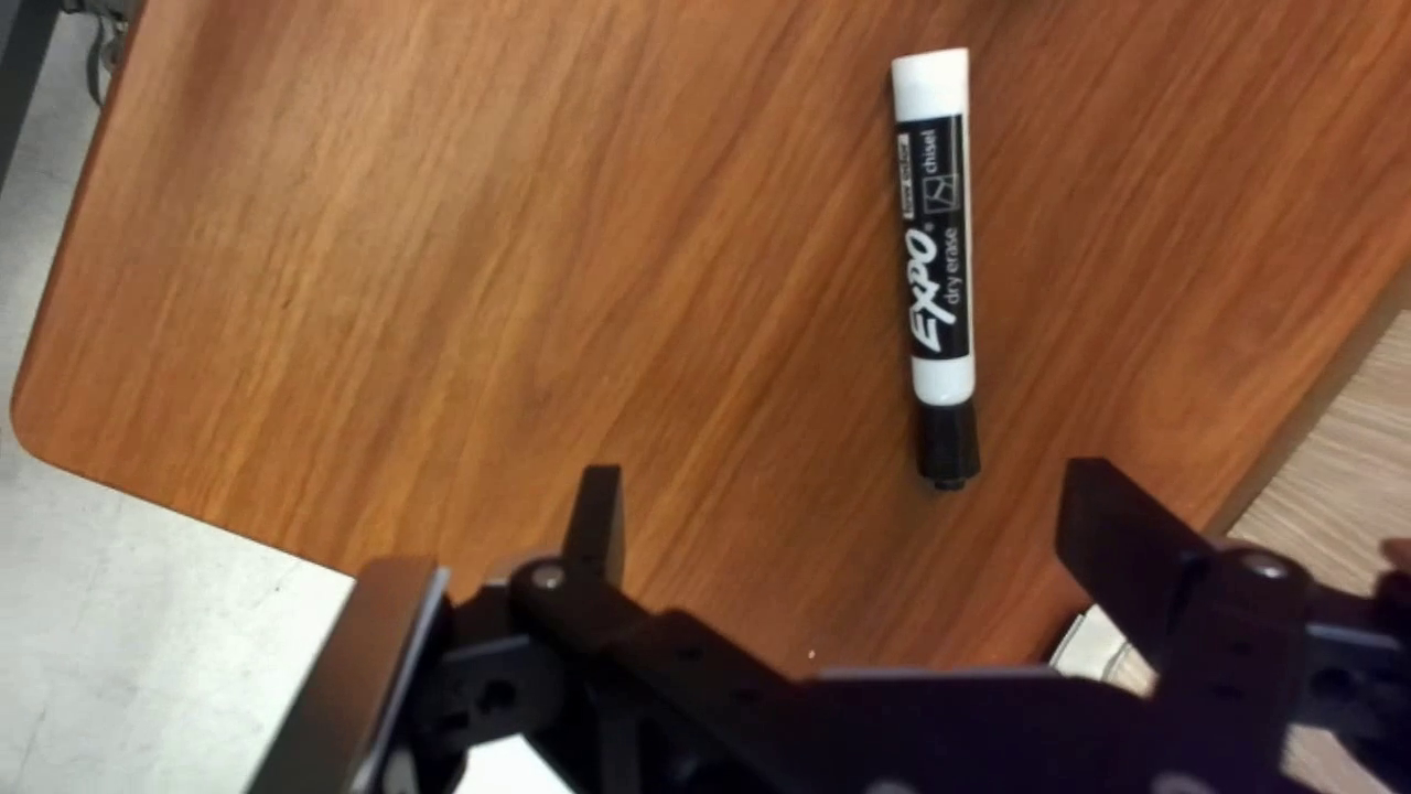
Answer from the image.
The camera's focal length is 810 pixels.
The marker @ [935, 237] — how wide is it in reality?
1.8 centimeters
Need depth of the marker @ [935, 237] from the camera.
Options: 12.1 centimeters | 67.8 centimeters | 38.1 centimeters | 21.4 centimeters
21.4 centimeters
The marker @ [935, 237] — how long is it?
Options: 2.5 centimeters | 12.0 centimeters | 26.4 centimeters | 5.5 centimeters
12.0 centimeters
